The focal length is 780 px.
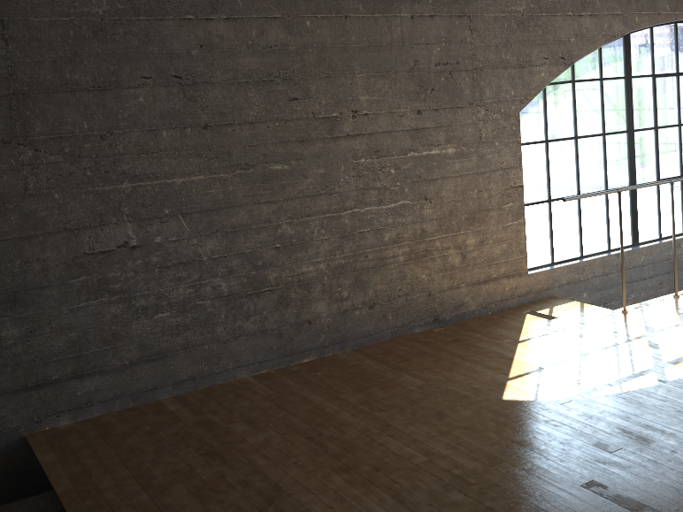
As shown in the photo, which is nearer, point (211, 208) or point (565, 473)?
point (565, 473)

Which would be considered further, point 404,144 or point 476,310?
point 476,310

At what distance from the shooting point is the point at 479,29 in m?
5.23

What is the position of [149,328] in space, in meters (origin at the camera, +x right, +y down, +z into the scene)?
(-1.04, 0.39, 4.27)

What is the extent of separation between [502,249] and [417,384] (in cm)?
160

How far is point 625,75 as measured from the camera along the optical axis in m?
6.15

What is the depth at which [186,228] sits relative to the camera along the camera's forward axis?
4300 millimetres

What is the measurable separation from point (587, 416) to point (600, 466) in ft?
1.61

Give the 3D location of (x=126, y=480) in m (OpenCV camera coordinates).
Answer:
(-0.93, 0.95, 3.47)

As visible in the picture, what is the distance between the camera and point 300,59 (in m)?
4.53

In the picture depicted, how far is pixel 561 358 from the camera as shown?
4632 millimetres

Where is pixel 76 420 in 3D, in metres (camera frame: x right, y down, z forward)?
(-1.37, 0.84, 4.13)

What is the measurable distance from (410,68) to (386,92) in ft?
0.83

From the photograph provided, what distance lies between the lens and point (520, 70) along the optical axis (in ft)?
18.0

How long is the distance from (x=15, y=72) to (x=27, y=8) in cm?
33

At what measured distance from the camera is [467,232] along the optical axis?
213 inches

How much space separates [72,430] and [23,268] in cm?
85

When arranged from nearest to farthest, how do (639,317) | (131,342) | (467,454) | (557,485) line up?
1. (557,485)
2. (467,454)
3. (131,342)
4. (639,317)

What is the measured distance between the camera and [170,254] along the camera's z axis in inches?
168

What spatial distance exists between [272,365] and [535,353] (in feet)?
5.08

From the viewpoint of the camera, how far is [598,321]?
207 inches

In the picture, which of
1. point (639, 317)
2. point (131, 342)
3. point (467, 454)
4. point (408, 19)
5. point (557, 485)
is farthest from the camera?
point (639, 317)

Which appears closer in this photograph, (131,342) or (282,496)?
(282,496)
